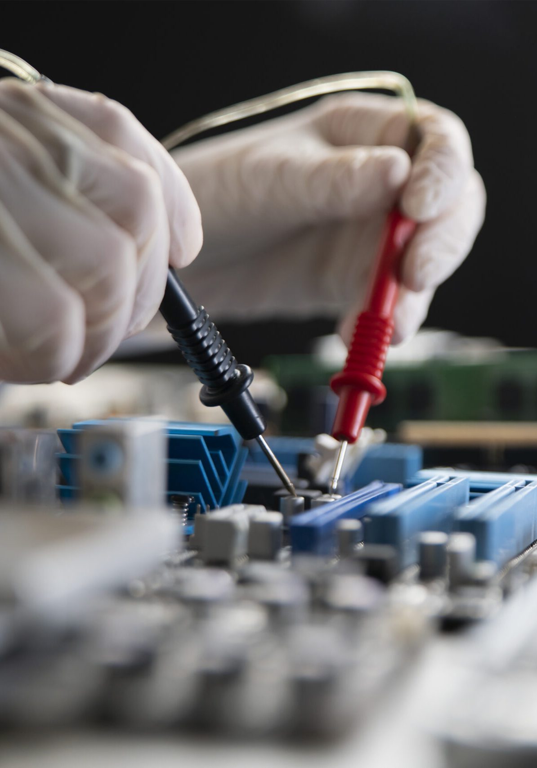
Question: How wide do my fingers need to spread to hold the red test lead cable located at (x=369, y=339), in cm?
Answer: Maybe 1.0 cm.

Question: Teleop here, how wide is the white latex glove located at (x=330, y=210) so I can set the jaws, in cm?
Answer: Maybe 9.4 cm.

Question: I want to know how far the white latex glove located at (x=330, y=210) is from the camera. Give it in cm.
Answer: Approximately 41.6 cm.

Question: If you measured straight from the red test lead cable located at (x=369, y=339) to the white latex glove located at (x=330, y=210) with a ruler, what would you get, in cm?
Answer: I'd say 12.1 cm.

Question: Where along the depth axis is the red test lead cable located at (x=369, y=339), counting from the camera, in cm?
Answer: Around 30.8 cm.

